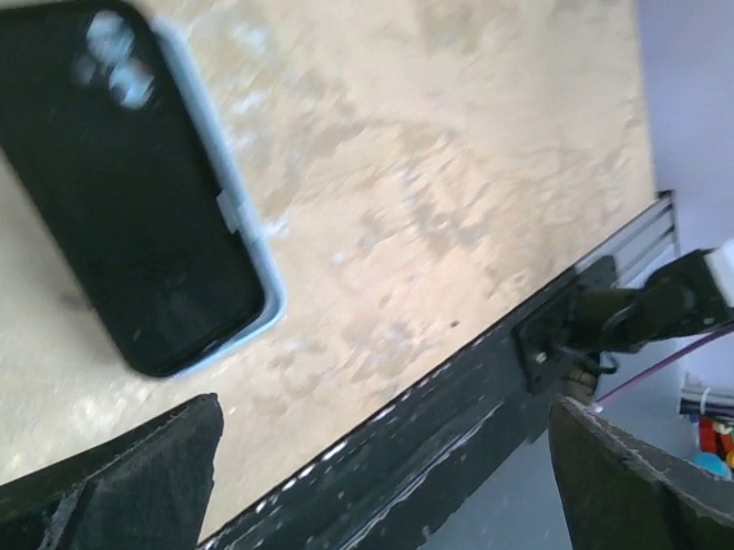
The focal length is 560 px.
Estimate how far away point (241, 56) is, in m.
0.294
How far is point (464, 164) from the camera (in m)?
0.433
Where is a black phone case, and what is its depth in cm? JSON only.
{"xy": [13, 48], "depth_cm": 19.9}
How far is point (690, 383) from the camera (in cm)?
79.9
